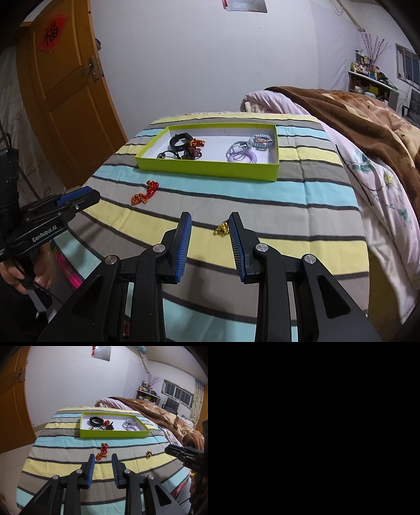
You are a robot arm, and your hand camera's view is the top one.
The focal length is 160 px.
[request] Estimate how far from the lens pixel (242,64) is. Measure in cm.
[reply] Roughly 113.6 centimeters from the viewpoint.
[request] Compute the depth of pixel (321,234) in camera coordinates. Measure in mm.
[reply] Estimated at 158 millimeters.
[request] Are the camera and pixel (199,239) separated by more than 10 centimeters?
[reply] yes
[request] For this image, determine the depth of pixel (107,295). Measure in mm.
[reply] Its depth is about 43 millimeters.
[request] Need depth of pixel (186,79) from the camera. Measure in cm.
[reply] Maybe 115.9 centimeters.
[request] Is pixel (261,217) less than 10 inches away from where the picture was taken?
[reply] yes
